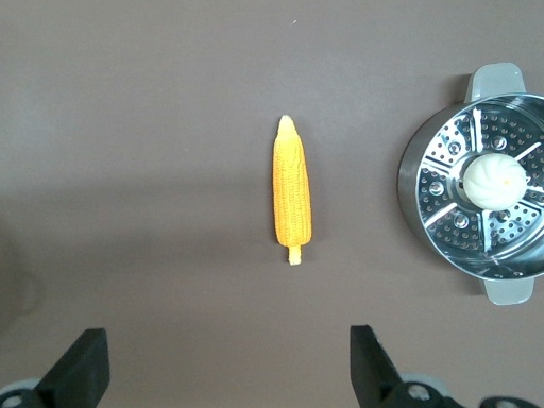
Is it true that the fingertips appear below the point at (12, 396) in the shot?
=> No.
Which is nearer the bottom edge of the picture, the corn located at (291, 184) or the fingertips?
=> The fingertips.
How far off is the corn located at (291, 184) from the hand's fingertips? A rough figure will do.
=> 39 cm.
